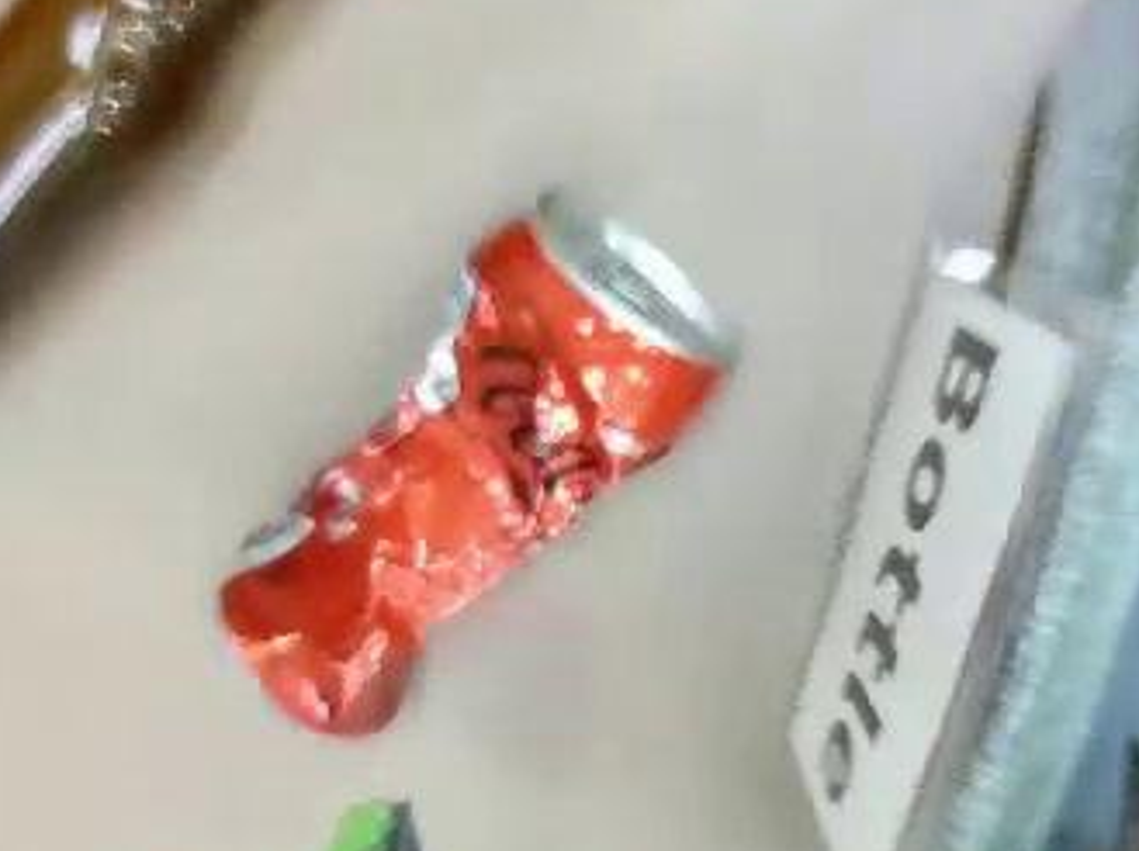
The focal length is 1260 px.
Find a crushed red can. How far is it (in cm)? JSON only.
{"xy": [579, 361], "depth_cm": 23.2}
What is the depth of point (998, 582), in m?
0.19
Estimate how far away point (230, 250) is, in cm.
29.5
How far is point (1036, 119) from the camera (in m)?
0.24
